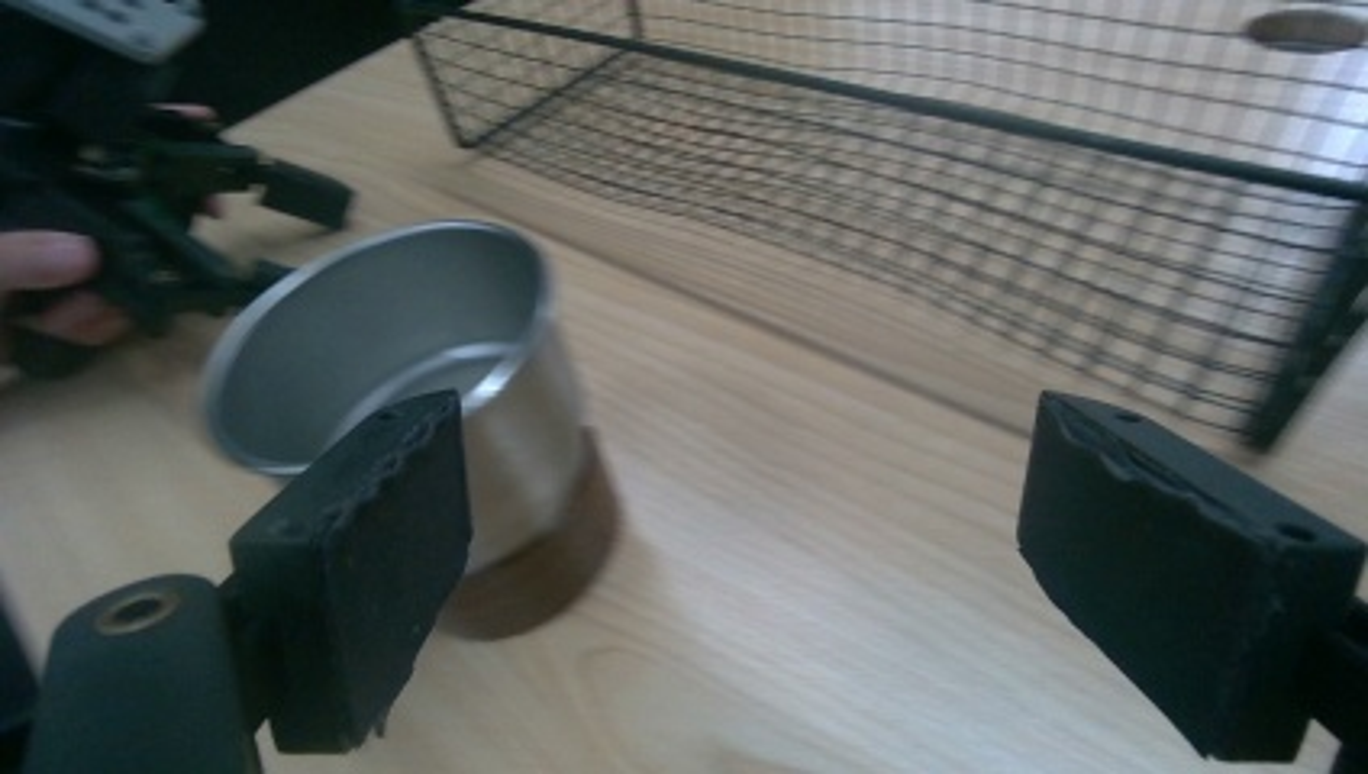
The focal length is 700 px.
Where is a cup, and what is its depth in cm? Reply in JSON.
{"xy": [398, 378], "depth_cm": 19.4}
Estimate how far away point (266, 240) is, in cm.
36.1
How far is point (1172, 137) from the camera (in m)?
0.287
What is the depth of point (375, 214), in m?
0.362
